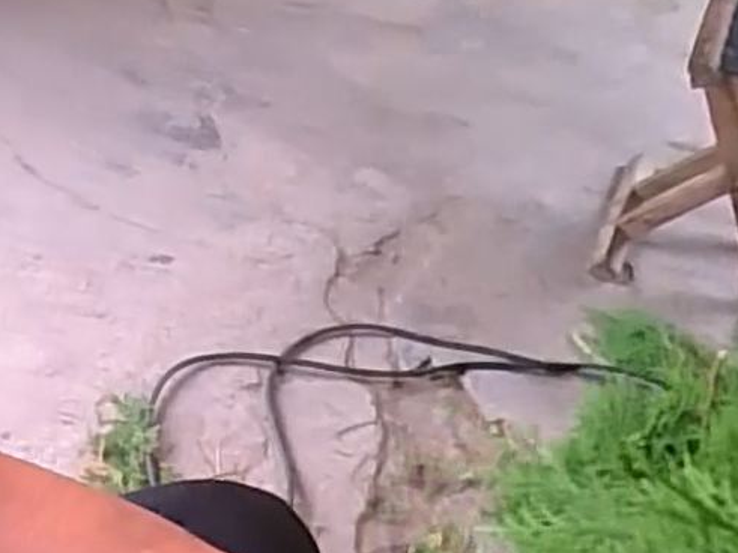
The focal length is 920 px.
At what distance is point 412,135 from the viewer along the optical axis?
149.4 cm

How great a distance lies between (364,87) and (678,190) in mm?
495

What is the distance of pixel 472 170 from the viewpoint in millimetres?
1424

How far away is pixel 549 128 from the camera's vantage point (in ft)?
5.220

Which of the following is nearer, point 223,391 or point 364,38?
point 223,391

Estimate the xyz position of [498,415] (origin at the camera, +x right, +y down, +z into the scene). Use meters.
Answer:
(0.139, 0.155, 1.105)

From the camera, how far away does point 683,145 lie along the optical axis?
1.611 meters

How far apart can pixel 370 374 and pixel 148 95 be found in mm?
609

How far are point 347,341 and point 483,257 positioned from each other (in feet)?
0.865

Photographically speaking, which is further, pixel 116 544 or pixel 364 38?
pixel 364 38

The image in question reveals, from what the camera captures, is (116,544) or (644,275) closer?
(116,544)

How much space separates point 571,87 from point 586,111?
71mm

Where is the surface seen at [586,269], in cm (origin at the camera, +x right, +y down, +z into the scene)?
(28.0, -1.2, 131.2)

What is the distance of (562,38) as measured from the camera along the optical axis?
5.826 ft

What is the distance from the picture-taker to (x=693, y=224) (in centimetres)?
133.8

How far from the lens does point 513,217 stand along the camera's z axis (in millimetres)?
1371

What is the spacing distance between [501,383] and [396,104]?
0.576 meters

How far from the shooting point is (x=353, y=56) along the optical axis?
1605 millimetres

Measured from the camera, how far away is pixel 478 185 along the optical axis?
4.569 ft

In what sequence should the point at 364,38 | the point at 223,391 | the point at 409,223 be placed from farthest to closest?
1. the point at 364,38
2. the point at 409,223
3. the point at 223,391

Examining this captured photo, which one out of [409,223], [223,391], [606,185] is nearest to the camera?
[223,391]

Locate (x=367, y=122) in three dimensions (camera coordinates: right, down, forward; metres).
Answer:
(-0.006, -0.249, 1.493)

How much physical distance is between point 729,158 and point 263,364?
69.1 centimetres
